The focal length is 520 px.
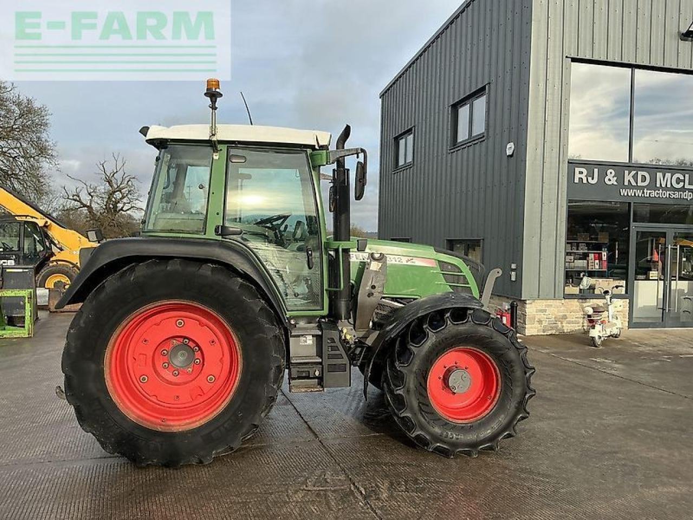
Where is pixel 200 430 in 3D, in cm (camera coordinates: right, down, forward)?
(-103, 120, 363)

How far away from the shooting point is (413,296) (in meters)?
4.77

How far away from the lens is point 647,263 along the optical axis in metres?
10.3

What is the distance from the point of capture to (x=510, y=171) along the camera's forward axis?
9719mm

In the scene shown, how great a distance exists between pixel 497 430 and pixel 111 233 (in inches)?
1078

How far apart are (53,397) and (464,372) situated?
4227 mm

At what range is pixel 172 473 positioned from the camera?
359 centimetres

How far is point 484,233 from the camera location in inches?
418

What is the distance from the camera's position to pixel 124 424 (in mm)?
3568

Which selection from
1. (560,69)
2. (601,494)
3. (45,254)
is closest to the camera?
(601,494)

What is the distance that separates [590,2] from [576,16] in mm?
380

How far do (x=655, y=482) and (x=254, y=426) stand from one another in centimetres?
287

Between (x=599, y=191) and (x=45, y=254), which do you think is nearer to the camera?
(x=599, y=191)

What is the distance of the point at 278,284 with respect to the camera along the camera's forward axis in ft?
13.4

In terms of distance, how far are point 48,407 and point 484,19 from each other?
10370 mm

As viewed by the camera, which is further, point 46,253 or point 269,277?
point 46,253

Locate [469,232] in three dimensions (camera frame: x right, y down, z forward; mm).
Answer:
(2671, -607, 11242)

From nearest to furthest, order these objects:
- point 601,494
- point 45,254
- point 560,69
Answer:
point 601,494 → point 560,69 → point 45,254

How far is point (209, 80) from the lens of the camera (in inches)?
150

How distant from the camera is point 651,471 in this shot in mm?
3820

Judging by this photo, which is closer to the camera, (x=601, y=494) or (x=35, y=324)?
(x=601, y=494)

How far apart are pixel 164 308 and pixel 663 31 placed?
1049cm

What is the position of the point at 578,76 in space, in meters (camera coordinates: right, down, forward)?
(4.33, -3.42, 9.64)
